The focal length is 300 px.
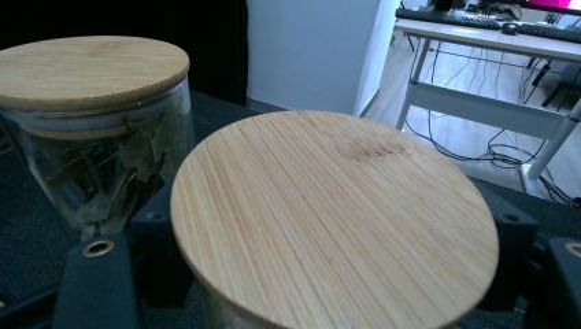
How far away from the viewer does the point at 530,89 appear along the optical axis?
2.664 m

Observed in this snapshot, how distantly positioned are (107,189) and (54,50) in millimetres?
58

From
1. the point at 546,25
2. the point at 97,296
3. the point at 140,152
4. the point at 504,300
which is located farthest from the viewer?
the point at 546,25

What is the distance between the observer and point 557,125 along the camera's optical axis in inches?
57.82

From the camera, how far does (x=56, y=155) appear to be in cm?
9.9

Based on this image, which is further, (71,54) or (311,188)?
(71,54)

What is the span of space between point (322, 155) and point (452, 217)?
3.6 cm

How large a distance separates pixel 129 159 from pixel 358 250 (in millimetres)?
86

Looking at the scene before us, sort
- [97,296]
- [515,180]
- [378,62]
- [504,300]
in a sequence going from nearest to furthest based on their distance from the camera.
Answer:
1. [97,296]
2. [504,300]
3. [515,180]
4. [378,62]

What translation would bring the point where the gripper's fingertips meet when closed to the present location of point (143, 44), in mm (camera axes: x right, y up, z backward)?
(-71, 58, -14)

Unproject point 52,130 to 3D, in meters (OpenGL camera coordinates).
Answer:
(-0.073, 0.010, -0.092)

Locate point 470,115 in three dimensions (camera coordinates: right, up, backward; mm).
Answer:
(983, 262, -1608)

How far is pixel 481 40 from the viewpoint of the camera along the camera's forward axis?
1129 millimetres

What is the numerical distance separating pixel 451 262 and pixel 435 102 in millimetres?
1789

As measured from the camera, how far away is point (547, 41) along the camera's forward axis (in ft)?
3.809

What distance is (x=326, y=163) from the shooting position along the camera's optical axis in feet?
0.269

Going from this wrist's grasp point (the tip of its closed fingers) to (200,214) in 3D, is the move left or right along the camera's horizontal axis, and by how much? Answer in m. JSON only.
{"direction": "left", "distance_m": 0.029}

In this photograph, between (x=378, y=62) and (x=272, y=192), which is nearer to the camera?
(x=272, y=192)

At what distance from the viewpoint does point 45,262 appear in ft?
0.442

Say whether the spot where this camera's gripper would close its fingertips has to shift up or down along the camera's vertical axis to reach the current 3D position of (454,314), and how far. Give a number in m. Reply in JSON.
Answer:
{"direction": "down", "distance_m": 0.020}

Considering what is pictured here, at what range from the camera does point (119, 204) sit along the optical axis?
0.381ft

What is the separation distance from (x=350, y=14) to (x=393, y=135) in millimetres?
1589

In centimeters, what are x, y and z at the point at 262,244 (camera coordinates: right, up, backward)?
(-0.6, -1.7, -6.2)

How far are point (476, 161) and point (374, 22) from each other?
100.9 cm

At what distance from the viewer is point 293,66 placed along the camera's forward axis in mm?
1752

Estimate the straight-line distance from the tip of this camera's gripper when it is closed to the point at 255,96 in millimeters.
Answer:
1934

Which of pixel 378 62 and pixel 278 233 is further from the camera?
pixel 378 62
